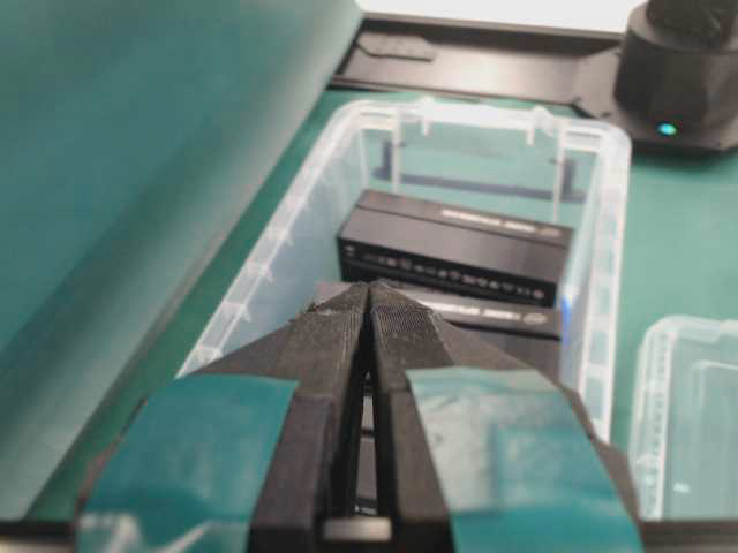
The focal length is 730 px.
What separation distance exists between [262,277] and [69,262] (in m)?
0.175

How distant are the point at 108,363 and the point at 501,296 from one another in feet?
0.936

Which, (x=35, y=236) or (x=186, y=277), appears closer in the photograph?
(x=35, y=236)

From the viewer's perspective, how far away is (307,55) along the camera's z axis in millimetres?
780

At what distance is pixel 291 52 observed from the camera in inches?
29.32

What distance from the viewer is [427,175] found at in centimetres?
51.4

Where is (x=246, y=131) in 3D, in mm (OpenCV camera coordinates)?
(-102, -130, 679)

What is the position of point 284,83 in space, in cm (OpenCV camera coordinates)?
(-7.2, -19.0, 73.8)

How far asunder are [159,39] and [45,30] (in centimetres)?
11.4

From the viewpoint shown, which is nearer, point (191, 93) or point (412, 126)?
point (412, 126)

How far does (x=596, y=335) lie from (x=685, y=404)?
0.202m

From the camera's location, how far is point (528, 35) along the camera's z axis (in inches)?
35.27

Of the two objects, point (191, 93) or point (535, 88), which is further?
point (535, 88)

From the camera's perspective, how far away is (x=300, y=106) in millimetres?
773

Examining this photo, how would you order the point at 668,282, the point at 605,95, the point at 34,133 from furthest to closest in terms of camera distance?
the point at 605,95
the point at 668,282
the point at 34,133

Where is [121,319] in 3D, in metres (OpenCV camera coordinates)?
(-0.174, 0.035, 0.543)

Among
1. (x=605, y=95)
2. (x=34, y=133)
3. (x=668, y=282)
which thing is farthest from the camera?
(x=605, y=95)

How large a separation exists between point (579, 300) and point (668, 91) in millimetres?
382

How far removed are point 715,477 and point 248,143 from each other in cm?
47.0

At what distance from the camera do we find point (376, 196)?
49.3 centimetres

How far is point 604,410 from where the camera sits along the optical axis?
1.013 ft

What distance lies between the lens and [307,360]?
0.329 ft

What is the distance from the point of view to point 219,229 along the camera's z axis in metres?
0.647
